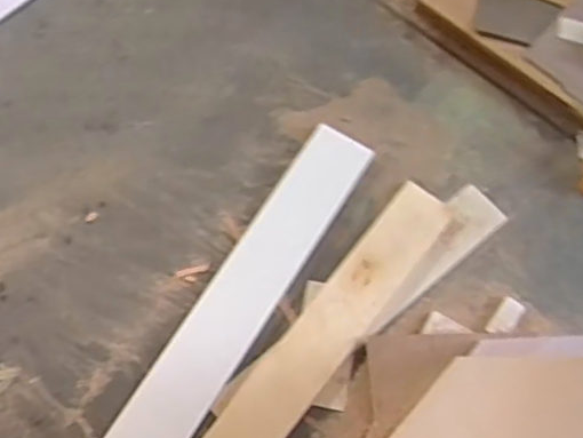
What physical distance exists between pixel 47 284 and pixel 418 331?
0.822 m

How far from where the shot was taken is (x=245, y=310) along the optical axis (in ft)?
4.815

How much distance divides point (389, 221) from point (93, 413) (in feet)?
2.550

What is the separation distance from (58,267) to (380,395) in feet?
2.421

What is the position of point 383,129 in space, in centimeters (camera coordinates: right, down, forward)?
(21.3, -20.3, 166.9)

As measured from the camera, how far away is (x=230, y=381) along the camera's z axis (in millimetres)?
1409

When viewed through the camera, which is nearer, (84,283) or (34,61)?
(84,283)

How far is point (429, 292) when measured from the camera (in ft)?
5.100

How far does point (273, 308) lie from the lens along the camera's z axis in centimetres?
148.1

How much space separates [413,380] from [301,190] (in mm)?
494

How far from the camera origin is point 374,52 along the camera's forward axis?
178.4 cm

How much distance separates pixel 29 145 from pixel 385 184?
83.2 centimetres

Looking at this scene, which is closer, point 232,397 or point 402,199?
point 232,397

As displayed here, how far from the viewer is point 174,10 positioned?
5.679 ft

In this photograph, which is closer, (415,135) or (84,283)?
(84,283)

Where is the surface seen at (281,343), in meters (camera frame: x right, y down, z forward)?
(-0.022, 0.269, 1.444)

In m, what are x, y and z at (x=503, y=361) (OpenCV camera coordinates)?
(0.428, 0.293, 1.398)

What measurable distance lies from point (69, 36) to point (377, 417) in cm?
113.8

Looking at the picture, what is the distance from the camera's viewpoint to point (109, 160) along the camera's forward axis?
5.242 feet

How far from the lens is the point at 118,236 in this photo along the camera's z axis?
151.5 centimetres

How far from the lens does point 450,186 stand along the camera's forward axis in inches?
63.25
